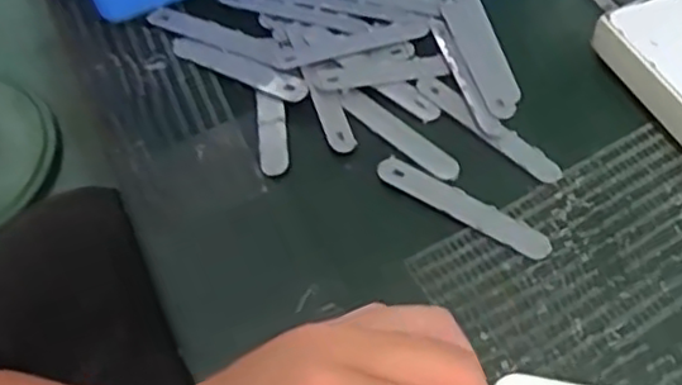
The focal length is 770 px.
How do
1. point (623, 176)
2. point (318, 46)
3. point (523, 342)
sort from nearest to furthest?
1. point (523, 342)
2. point (623, 176)
3. point (318, 46)

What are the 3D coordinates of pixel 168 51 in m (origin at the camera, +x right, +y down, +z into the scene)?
(-0.103, -0.085, 0.462)

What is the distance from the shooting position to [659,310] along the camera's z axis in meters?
0.358

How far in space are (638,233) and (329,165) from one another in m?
0.162

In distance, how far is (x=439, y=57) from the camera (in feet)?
1.463

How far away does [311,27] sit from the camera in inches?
18.05

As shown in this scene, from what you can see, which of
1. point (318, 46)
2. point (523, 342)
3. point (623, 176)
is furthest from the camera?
point (318, 46)

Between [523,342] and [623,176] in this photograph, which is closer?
[523,342]

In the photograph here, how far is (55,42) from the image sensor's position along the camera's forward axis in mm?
1531

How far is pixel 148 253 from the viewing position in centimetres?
40.4

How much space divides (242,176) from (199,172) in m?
0.023

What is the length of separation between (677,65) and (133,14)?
1.042ft

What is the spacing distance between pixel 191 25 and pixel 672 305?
0.312m

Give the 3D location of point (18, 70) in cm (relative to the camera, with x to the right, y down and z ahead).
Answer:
(-64.1, -24.3, 153.3)

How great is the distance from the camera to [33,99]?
4.948 ft

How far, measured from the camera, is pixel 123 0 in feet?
1.516

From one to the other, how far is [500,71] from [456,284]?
0.131 meters

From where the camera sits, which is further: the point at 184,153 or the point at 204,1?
the point at 204,1

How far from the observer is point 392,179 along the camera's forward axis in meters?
0.403

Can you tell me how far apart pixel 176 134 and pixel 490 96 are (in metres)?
0.176

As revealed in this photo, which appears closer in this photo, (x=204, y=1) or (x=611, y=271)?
(x=611, y=271)

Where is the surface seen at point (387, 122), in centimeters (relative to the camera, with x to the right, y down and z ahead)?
(2.6, -3.9, 42.3)

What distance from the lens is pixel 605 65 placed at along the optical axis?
0.446 m
